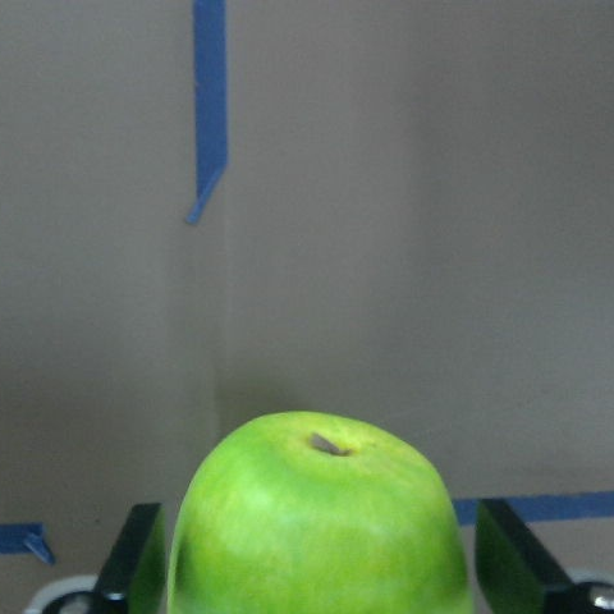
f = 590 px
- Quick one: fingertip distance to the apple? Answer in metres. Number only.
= 0.014
